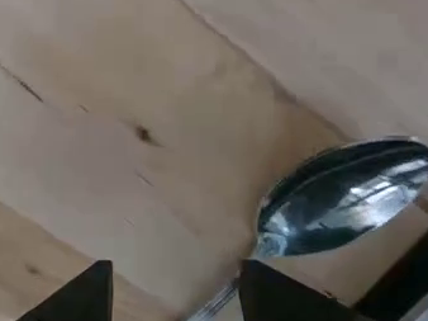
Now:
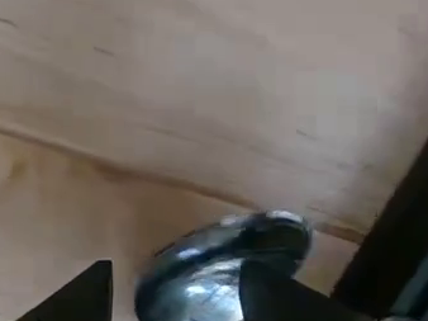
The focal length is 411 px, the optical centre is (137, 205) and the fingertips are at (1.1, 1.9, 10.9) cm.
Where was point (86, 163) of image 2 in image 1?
[268, 81]
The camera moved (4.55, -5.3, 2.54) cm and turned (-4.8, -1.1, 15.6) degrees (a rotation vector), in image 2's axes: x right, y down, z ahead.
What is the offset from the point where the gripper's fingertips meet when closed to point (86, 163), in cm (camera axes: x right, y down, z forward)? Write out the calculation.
Match in image 1: (268, 81)
Lens distortion: small
With the camera's turn undone = (268, 81) rotated by (4.8, 1.1, -15.6) degrees = (237, 9)
Disparity in y = 9 - 163 = -154 px
Pixels from centre = 9 - 205 = -196 px
Depth = (focal length * move down - pixels from centre * move ahead) / disparity = (411 * (-5.3) - (-196) * 2.54) / (-154) = (-2178.3 - (-497.84)) / (-154) = -1680.46 / (-154) = 10.9 cm
Right of the camera = (x - centre x) * depth / focal length = (86 - 137) * 10.9 / 411 = -1.4 cm
Down from the camera = (y - centre y) * depth / focal length = (163 - 205) * 10.9 / 411 = -1.1 cm
From the fingertips = (right, down, depth) - fingertips = (-1.4, -1.1, 10.9) - (1.1, 1.9, 10.9) = (-2.5, -3.0, 0.0) cm
Between the fingers? no
